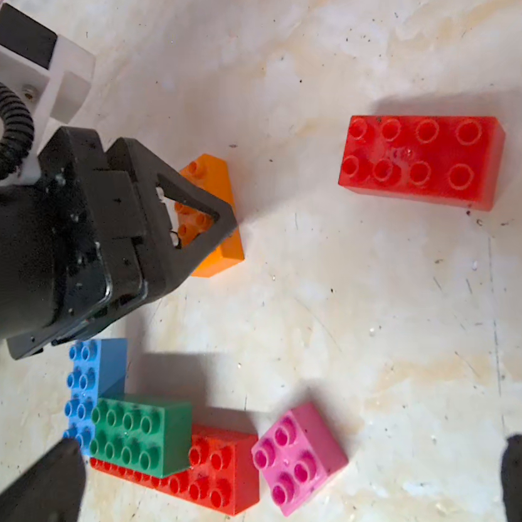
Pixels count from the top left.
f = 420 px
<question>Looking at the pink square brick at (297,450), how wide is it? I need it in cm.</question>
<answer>3.7</answer>
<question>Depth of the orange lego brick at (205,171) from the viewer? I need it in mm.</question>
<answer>259</answer>
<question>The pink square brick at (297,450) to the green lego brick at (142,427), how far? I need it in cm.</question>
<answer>8.9</answer>
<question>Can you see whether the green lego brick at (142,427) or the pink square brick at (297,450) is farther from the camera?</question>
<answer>green lego brick</answer>
